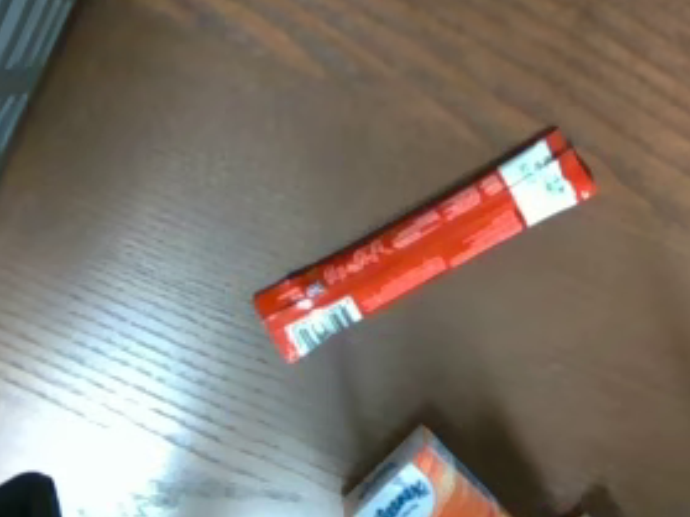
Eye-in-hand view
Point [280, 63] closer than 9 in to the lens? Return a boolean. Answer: false
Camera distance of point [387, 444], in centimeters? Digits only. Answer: 38.0
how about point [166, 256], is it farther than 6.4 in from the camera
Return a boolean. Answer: true
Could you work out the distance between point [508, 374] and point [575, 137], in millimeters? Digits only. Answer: 114
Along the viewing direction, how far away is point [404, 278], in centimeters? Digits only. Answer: 35.5
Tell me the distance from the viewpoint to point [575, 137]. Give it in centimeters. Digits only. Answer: 35.7
